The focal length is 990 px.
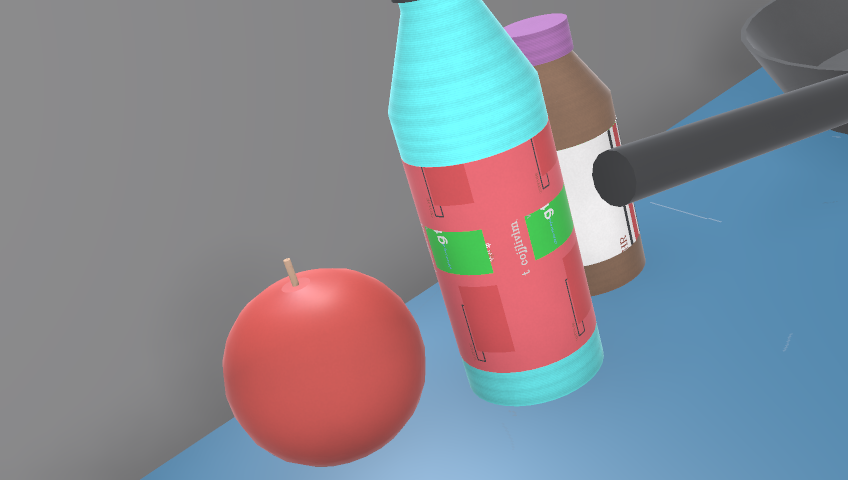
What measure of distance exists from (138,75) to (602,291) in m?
0.210

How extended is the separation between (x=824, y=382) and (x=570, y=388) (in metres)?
0.087

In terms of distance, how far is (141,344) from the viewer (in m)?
0.387

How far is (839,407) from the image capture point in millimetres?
319

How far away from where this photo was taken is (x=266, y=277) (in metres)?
0.420

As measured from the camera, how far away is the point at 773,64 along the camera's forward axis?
0.509 metres

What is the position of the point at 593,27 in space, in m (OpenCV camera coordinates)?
(0.091, -0.114, 0.532)

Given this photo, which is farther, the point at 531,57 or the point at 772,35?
the point at 772,35

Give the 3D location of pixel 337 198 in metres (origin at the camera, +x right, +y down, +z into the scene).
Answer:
(-0.038, -0.018, 0.438)

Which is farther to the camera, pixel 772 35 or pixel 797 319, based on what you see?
pixel 772 35

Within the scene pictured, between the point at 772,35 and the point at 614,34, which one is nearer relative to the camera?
the point at 614,34

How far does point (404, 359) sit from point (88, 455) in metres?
0.133

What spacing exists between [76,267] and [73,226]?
0.015 meters

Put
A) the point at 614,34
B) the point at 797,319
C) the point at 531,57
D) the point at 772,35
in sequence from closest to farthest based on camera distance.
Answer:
the point at 797,319 < the point at 531,57 < the point at 614,34 < the point at 772,35

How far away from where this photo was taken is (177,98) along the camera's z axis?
383 millimetres

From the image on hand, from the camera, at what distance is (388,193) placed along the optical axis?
1.498 ft

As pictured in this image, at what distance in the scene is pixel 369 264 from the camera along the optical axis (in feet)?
1.493

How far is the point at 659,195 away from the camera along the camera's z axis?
1.655 ft

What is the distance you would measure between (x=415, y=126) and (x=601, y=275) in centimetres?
13.4

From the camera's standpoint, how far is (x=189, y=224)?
15.50 inches

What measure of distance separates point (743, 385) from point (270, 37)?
0.747 ft

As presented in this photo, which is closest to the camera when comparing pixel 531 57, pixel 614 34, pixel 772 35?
pixel 531 57

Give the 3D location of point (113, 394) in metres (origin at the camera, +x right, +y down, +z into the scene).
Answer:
(-0.120, 0.060, 0.383)
